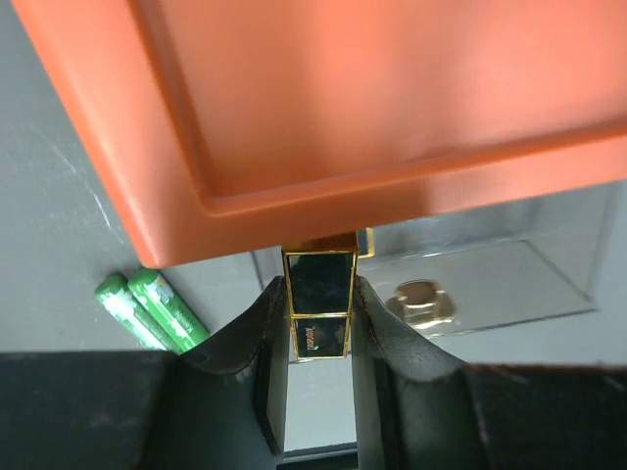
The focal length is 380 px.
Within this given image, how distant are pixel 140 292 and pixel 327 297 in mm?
142

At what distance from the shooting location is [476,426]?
0.032 meters

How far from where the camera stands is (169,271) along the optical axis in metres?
0.239

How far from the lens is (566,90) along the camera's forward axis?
2.42 inches

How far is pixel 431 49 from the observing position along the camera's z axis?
0.187 feet

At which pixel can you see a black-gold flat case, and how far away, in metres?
(317, 304), 0.136 metres

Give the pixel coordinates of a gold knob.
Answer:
(419, 302)

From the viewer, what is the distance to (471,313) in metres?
0.202

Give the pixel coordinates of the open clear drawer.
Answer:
(509, 283)

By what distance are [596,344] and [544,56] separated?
12.78 inches

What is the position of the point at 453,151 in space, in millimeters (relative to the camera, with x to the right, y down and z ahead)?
(23, -14, 65)

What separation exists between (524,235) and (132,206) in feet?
0.802

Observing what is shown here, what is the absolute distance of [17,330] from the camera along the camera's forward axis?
253 mm

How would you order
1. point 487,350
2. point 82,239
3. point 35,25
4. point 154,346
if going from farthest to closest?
point 487,350, point 154,346, point 82,239, point 35,25

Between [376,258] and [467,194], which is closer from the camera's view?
[467,194]

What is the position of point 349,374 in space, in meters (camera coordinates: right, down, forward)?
(0.024, 0.107, 0.295)

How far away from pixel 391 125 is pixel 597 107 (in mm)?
35

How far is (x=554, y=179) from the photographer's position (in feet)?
0.218

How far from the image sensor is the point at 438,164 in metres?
0.064

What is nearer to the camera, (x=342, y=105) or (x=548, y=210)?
(x=342, y=105)
